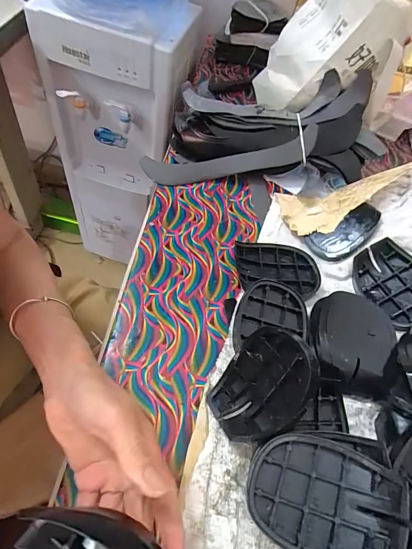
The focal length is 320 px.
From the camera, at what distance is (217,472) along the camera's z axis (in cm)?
32.2

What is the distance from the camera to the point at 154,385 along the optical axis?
0.36 m

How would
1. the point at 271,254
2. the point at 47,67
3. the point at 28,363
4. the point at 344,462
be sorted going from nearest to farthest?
the point at 344,462
the point at 28,363
the point at 271,254
the point at 47,67

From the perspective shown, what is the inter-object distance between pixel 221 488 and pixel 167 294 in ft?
0.73

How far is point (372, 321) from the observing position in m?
0.40

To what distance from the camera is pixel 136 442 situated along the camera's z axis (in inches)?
8.84

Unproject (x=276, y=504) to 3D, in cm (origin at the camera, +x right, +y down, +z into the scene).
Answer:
(6.1, 20.0, 28.2)

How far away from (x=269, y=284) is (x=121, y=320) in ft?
0.63

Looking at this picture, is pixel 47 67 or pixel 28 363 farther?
pixel 47 67

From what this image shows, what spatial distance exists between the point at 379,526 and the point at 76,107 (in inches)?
33.13

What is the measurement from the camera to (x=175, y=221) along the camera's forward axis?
1.617ft

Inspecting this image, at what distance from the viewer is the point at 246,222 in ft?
1.69

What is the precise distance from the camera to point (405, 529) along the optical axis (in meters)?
0.25

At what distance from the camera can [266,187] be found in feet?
1.86

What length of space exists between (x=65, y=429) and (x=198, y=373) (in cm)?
15.7

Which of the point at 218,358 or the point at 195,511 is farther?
the point at 218,358

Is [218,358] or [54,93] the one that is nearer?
[218,358]

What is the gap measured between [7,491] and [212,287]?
1.178 feet

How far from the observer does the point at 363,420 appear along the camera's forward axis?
0.37 meters

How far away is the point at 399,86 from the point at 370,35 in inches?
9.02

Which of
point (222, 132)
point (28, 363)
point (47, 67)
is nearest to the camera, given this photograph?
point (28, 363)

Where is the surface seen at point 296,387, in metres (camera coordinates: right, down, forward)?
(0.088, 0.110, 0.317)

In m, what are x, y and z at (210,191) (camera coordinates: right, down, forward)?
(0.008, -0.137, 0.539)
